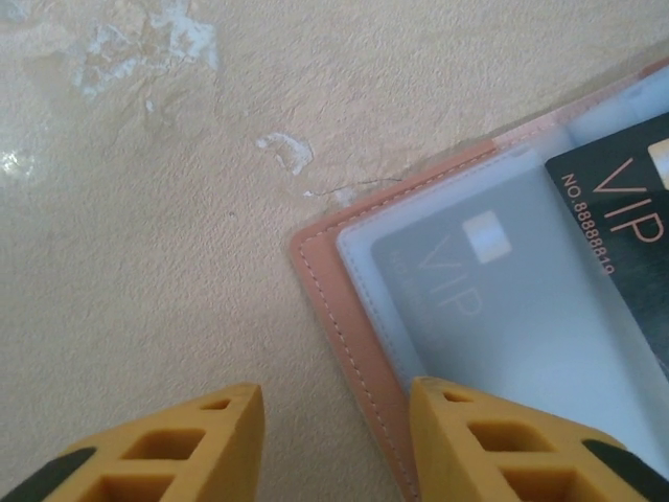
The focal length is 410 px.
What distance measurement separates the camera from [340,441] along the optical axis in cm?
10.0

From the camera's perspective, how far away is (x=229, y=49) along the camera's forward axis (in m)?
0.11

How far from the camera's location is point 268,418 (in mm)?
101

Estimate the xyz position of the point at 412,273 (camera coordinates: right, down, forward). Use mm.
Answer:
(19, 6, 97)

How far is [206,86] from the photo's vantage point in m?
0.11

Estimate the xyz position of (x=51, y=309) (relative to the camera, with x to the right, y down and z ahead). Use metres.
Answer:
(-0.073, 0.016, 0.106)

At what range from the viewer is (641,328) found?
9.0cm

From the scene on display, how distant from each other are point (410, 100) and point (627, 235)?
62mm

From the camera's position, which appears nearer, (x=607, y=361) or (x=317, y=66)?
(x=607, y=361)

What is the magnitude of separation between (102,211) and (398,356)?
86mm

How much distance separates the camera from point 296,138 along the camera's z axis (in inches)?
4.29

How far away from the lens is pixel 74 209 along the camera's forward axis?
0.11 m

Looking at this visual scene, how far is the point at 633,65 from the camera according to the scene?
0.11 metres

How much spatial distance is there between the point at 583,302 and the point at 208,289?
9.0 centimetres
